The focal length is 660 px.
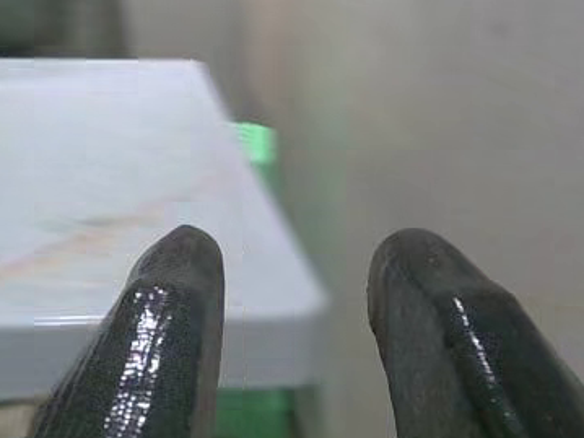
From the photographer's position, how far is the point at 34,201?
441mm

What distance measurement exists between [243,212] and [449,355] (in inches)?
14.29

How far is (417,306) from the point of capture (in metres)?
0.081

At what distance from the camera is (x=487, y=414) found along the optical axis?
63 mm

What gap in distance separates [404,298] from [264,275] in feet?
0.834

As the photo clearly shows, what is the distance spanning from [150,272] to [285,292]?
243 mm

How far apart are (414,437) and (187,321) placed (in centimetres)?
3.1

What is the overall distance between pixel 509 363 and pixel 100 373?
40 mm

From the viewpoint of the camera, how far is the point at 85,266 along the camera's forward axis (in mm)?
344

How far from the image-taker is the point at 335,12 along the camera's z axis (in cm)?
96.3

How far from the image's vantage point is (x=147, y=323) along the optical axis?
0.069 meters

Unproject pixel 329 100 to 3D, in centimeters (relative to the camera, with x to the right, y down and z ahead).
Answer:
(5.4, -17.9, 100.2)

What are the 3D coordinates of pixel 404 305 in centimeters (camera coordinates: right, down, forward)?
(1.4, 1.1, 8.6)

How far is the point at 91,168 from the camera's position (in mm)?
524

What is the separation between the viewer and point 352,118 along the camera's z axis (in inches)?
35.73

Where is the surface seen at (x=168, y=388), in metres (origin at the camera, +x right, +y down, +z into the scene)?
(-0.012, 0.016, 0.062)

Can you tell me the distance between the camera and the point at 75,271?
1.106 feet
